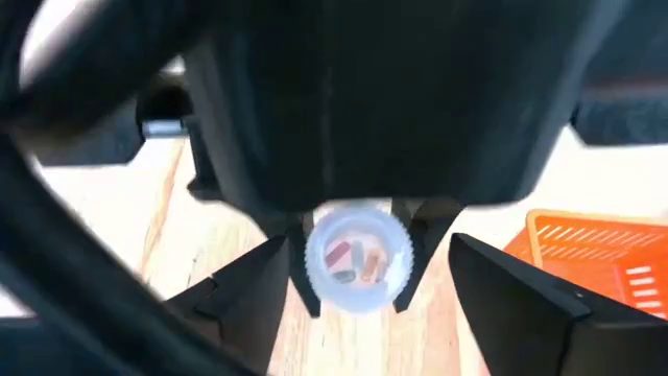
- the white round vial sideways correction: 0.3 cm to the left.
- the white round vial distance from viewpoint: 10.9 cm.
